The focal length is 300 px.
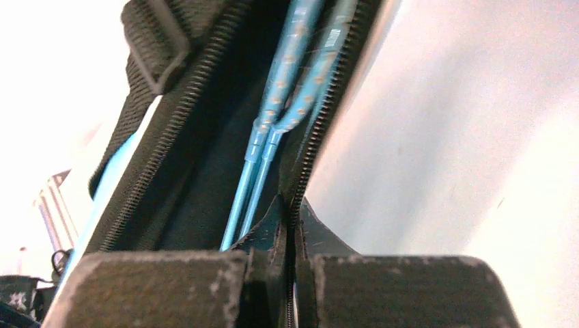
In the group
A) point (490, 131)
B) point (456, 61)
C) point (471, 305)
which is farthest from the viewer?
point (456, 61)

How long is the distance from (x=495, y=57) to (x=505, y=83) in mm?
33

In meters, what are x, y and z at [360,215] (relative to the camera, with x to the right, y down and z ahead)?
(0.076, 0.057, 0.327)

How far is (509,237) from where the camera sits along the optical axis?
26.2 centimetres

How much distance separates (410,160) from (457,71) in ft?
0.371

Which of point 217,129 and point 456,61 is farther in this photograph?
point 456,61

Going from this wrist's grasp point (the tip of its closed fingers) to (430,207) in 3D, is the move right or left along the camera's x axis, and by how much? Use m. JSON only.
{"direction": "right", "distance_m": 0.141}

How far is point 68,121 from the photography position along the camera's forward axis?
0.614 metres

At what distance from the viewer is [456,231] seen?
282mm

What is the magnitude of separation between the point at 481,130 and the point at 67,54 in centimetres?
68.8

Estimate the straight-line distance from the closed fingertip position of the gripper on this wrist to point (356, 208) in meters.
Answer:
0.198

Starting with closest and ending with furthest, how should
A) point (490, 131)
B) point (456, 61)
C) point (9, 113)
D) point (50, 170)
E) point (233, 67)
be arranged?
1. point (233, 67)
2. point (490, 131)
3. point (456, 61)
4. point (9, 113)
5. point (50, 170)

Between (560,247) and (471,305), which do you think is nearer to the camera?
(471,305)

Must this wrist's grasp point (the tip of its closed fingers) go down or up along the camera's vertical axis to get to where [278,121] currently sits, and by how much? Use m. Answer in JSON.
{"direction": "up", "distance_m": 0.035}

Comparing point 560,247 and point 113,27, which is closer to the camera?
point 560,247

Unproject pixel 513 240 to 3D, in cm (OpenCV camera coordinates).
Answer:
(19.9, 6.8, 26.0)

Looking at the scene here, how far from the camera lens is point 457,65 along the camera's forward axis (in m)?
0.324

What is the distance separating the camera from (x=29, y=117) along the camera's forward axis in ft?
1.856

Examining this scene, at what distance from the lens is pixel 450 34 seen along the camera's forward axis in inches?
13.24

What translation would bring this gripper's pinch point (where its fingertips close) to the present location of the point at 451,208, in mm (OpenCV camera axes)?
(159, 25, 140)

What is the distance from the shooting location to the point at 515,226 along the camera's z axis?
0.263m

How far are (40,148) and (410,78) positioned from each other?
0.721 m

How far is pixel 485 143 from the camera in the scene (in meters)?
0.291

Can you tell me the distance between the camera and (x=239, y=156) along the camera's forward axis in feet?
0.431

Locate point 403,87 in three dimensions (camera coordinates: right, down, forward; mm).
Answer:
(131, -90, 344)

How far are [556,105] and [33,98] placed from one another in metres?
0.794

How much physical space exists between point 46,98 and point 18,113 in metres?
0.052
